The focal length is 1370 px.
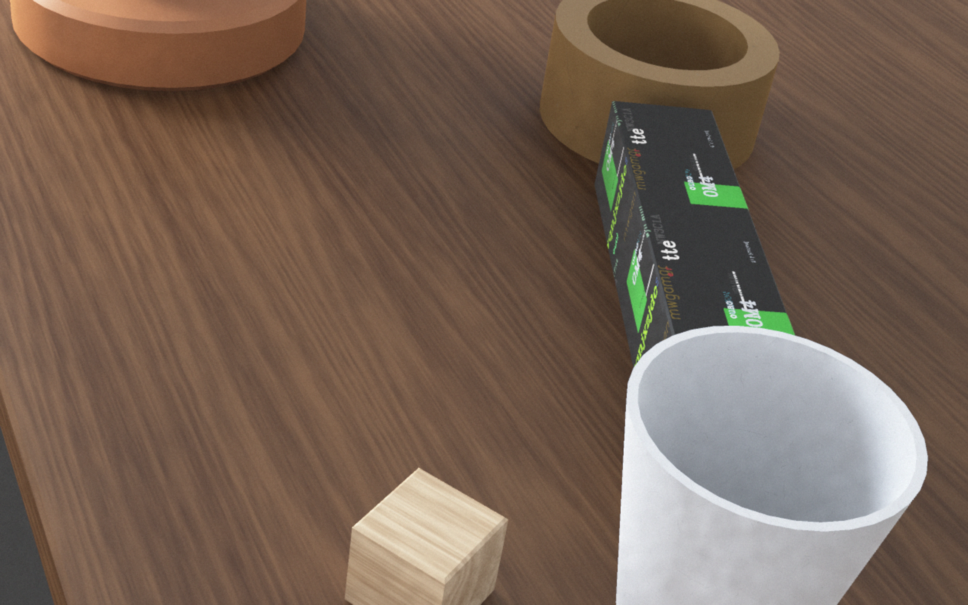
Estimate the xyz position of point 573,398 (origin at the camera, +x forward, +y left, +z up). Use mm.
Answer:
(490, -32, -35)

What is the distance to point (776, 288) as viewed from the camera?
48.6 centimetres

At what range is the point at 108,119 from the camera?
1.974 ft

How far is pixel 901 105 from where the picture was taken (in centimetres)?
71.7

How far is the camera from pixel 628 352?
0.516 m

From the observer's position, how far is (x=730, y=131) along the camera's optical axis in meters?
0.619

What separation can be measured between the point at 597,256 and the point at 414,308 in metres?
0.088

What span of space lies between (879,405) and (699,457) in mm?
58

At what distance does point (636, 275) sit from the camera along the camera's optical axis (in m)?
0.515

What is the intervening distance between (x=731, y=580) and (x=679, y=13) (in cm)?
38.1

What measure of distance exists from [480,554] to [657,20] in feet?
1.203

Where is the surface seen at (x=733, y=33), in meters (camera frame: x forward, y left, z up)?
(0.654, -0.120, 0.129)

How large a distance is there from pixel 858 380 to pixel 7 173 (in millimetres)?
352

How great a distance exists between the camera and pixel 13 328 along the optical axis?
48.1cm

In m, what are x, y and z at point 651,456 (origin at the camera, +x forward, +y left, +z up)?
(0.352, -0.043, -0.040)

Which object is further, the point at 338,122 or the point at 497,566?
the point at 338,122

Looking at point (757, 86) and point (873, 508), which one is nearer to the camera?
point (873, 508)

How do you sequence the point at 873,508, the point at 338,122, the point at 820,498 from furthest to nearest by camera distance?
the point at 338,122
the point at 820,498
the point at 873,508

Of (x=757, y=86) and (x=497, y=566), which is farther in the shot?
(x=757, y=86)

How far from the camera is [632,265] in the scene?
522mm

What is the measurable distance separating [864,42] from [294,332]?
0.427m

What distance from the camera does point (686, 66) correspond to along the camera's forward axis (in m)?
0.683

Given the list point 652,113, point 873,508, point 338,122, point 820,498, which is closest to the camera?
point 873,508
